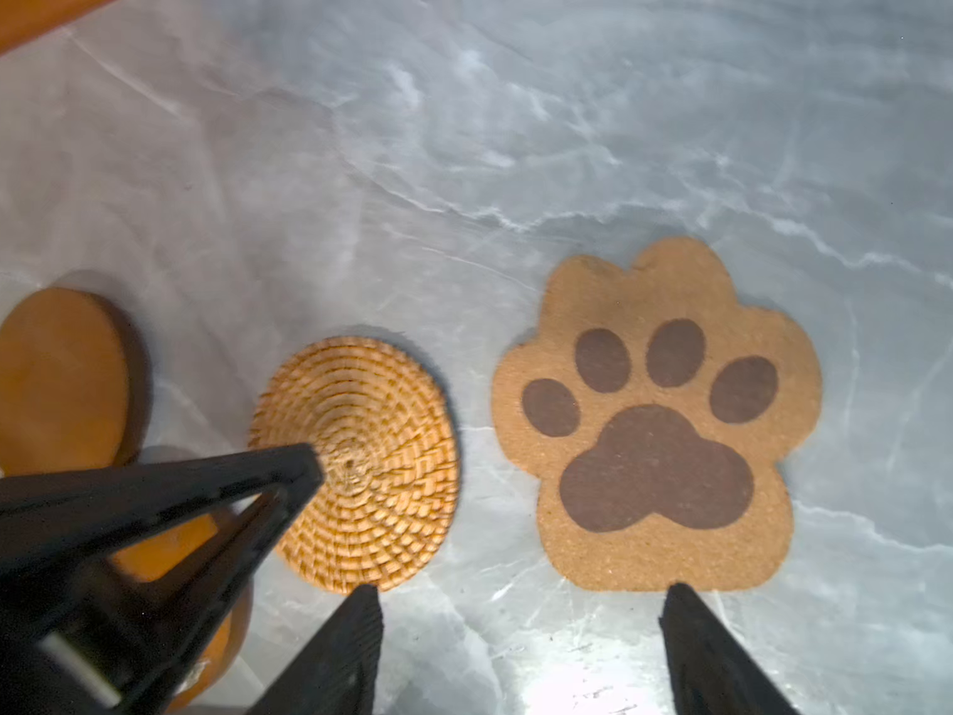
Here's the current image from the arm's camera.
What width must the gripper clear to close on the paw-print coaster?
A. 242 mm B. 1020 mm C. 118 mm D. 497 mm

C

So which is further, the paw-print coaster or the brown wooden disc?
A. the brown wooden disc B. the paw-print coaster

A

